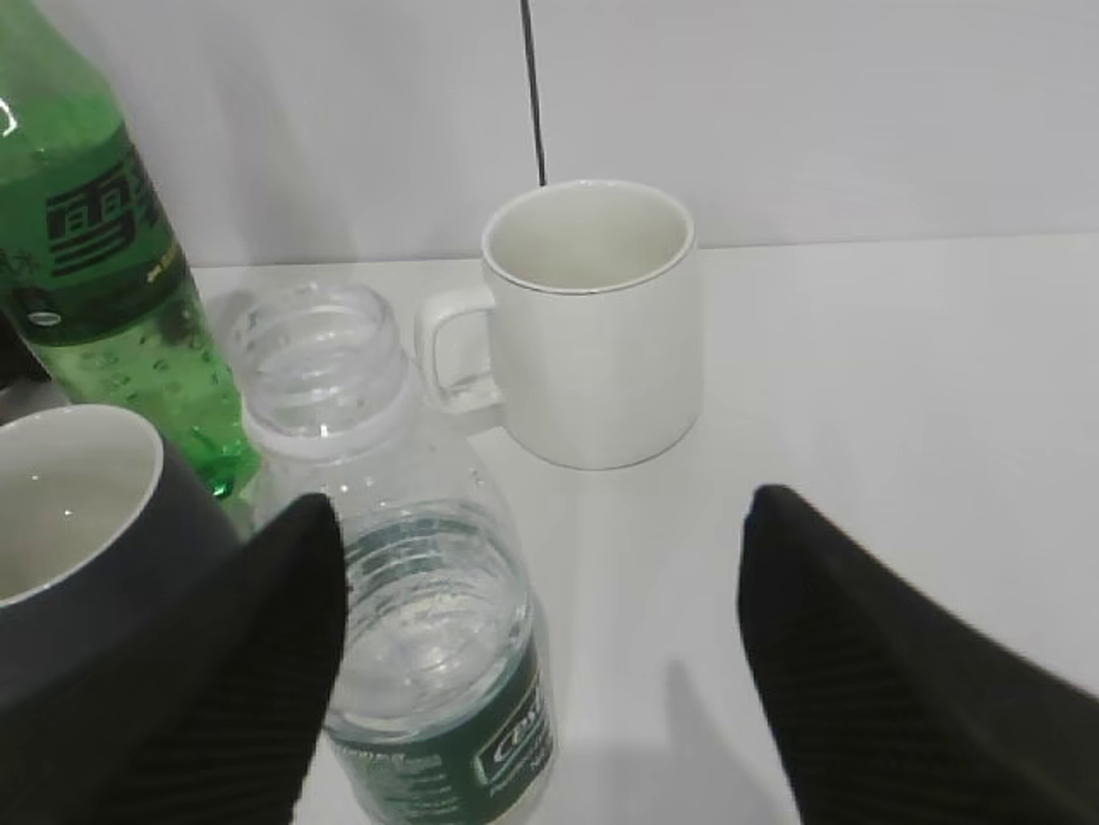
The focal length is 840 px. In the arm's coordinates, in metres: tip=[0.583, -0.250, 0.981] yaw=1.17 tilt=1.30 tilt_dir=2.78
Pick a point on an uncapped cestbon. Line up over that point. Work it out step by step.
Uncapped cestbon: pixel (421, 638)
Where the gripper would land: below the picture
Offset right in the picture ~ -0.031 m
Offset up in the picture ~ 0.022 m
Picture right, in the arm's axes = (cos(yaw), sin(yaw)) = (cos(1.17), sin(1.17)) = (0.390, 0.921)
Picture up, in the arm's axes = (-sin(yaw), cos(yaw)) = (-0.921, 0.390)
Move = offset right * picture right + offset up * picture up = -0.031 * (0.390, 0.921) + 0.022 * (-0.921, 0.390) = (-0.032, -0.020) m
Goal = tip + move = (0.583, -0.250) + (-0.032, -0.020) = (0.551, -0.270) m
Length of the move = sqrt((-0.032)**2 + (-0.020)**2) = 0.038 m
Lined up before the move (within 0.02 m)? 0.038 >= 0.02, so no
